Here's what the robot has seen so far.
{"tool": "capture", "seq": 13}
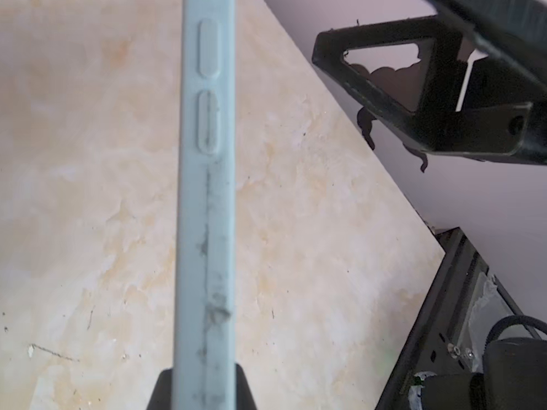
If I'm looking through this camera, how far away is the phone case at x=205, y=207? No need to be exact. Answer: around 64 millimetres
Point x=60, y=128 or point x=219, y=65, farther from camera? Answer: point x=60, y=128
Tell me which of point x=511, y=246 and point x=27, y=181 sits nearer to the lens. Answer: point x=27, y=181
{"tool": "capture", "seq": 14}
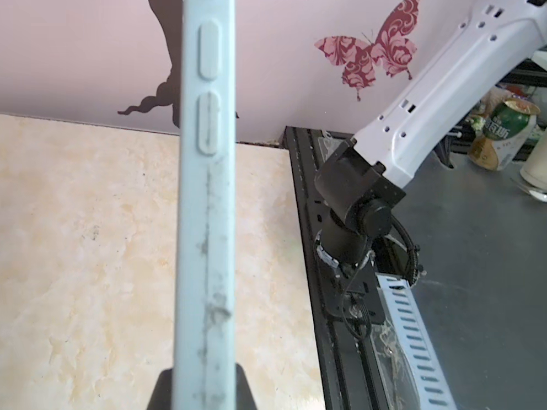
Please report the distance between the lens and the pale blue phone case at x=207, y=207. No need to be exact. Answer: around 63 millimetres
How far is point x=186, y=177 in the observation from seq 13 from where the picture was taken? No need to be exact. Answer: around 64 millimetres
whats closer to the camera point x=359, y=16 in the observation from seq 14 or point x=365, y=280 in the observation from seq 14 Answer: point x=365, y=280 in the observation from seq 14
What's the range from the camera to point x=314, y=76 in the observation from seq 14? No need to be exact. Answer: around 719 millimetres
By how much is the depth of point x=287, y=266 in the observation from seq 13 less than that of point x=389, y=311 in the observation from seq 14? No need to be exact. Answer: 90 millimetres
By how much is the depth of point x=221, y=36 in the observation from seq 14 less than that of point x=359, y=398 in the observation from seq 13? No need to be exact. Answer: 331 millimetres
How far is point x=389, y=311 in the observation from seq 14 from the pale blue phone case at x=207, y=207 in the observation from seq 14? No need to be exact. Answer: around 469 millimetres
